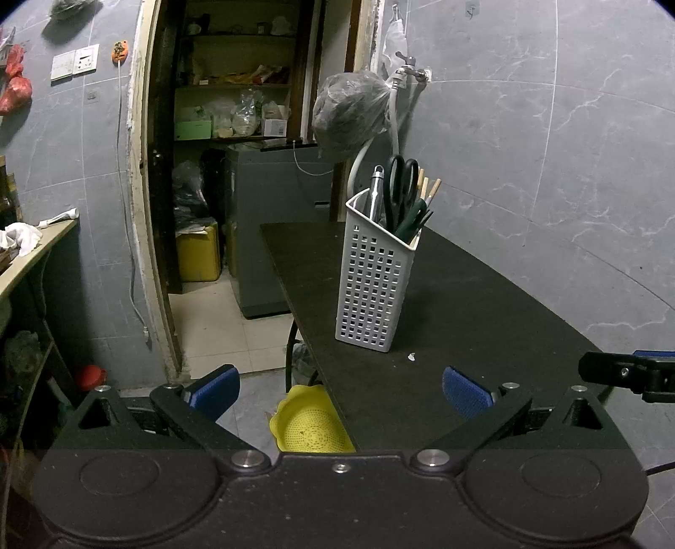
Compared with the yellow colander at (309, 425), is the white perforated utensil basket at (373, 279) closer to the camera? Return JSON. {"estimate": true}
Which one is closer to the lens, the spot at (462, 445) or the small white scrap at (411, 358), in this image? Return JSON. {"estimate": "spot at (462, 445)"}
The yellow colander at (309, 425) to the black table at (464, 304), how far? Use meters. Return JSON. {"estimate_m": 0.451}
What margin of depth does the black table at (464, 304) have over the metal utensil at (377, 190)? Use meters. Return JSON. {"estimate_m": 0.126}
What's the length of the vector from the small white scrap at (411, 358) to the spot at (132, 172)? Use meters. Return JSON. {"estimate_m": 0.973}
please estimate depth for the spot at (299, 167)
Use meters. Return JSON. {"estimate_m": 1.352}
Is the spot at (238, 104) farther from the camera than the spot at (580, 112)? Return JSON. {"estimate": true}
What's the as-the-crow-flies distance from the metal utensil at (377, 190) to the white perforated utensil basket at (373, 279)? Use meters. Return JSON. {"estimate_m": 0.123}
